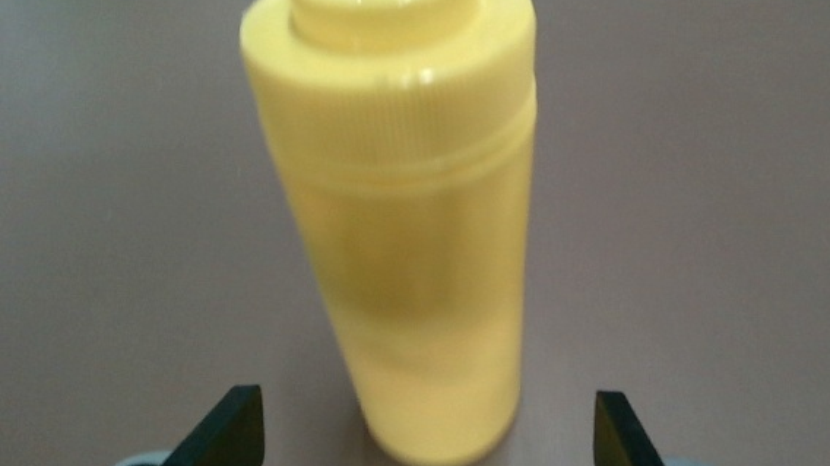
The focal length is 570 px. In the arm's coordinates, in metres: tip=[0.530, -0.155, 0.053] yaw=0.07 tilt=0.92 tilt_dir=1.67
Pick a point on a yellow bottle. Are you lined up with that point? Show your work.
Yellow bottle: at (393, 178)
Where the gripper would land if lowered vertically: (433, 402)
Offset right in the picture ≈ 0.001 m
Offset up in the picture ≈ 0.000 m
Picture right, in the arm's axes = (cos(yaw), sin(yaw)) = (cos(0.07), sin(0.07)) = (0.998, 0.070)
Picture up, in the arm's axes = (-sin(yaw), cos(yaw)) = (-0.070, 0.998)
Move = offset right × picture right + offset up × picture up = 0.001 × (0.998, 0.070) + 0.000 × (-0.070, 0.998) = (0.001, 0.000) m
Goal = tip + move = (0.530, -0.155) + (0.001, 0.000) = (0.531, -0.155) m
Distance to move = √(0.001² + 0.000²) = 0.001 m
Lined up (within 0.02 m)? 0.001 < 0.02, so yes
